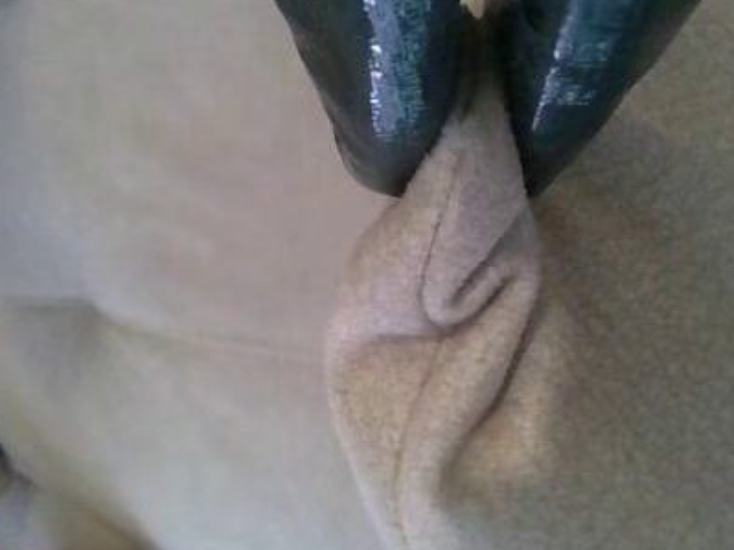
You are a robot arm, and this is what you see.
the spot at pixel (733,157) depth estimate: 4.0 in
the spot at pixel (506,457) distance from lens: 3.5 in
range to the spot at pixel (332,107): 2.9 in
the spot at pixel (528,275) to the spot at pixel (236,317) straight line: 13.5 in
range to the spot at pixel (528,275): 3.3 in
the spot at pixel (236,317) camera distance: 16.3 in
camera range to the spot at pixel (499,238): 3.2 in
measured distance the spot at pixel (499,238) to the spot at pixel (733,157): 1.7 in
